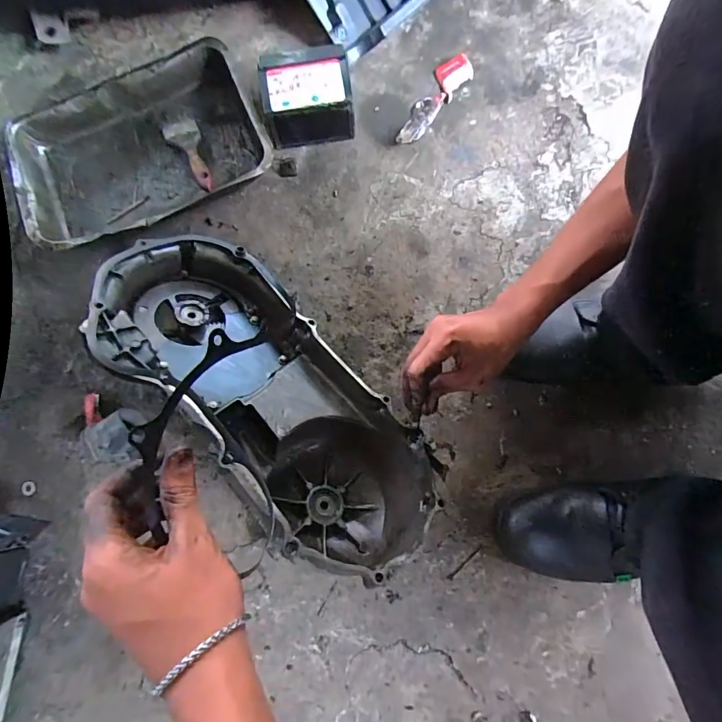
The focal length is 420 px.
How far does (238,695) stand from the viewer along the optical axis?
0.654 ft

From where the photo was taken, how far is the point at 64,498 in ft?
1.668

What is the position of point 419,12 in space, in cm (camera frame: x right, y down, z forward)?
(8.2, -48.9, 59.0)

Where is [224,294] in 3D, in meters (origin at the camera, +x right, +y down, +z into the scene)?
(-0.165, -0.080, 0.506)

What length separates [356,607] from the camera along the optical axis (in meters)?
0.467

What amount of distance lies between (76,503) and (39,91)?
0.581 metres

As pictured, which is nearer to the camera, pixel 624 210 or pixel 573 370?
pixel 624 210

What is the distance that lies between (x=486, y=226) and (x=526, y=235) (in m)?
0.051

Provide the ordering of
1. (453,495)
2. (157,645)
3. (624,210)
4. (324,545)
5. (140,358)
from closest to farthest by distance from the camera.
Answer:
(157,645), (624,210), (140,358), (324,545), (453,495)

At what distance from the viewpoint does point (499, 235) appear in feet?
1.769

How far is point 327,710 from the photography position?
17.66 inches

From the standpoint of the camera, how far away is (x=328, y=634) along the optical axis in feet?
1.524

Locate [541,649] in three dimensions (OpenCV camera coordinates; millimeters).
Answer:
(195, 313, 452)

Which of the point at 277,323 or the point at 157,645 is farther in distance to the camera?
the point at 277,323

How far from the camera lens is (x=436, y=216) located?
54.7 centimetres

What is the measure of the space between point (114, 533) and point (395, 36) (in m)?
0.675

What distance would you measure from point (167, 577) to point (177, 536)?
21 millimetres

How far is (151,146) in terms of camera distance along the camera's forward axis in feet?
1.876

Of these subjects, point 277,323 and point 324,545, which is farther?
point 277,323

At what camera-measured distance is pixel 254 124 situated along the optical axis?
529mm

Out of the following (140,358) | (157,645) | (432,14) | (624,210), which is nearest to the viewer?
(157,645)

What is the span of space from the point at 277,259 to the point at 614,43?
54.8 centimetres

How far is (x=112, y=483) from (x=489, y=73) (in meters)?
0.655
